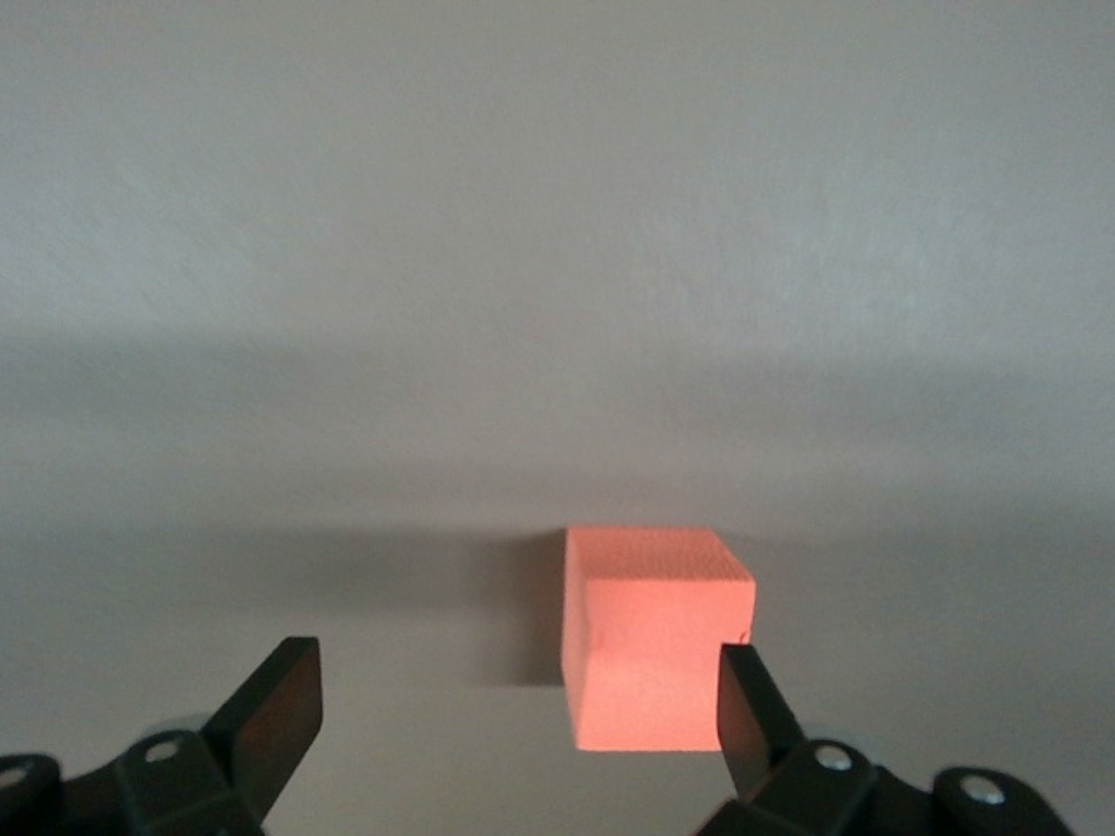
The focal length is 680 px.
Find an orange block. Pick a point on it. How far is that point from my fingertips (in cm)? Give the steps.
Where the fingertips would meet: at (520, 680), depth ~ 16.4 cm
Orange block: at (655, 596), depth ~ 22.0 cm
Forward = object depth - fingertip depth = 22.0 - 16.4 = 5.6 cm
Right of the fingertips ~ 4.1 cm
Down from the fingertips ~ -0.7 cm
Distance = sqrt(forward**2 + right**2 + down**2) = sqrt(5.6**2 + 4.1**2 + (-0.7)**2) = 7.0 cm
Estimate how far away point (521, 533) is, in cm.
27.2
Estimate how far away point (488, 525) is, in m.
0.271
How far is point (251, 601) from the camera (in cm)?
27.0
